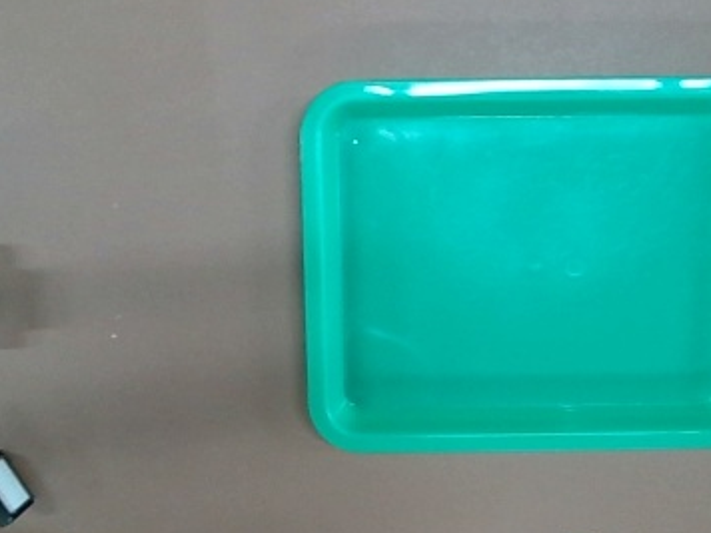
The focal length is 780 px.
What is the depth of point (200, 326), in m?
0.576
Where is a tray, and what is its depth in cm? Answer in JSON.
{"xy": [542, 258], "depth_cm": 56.4}
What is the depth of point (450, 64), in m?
0.543
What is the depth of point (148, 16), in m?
0.540
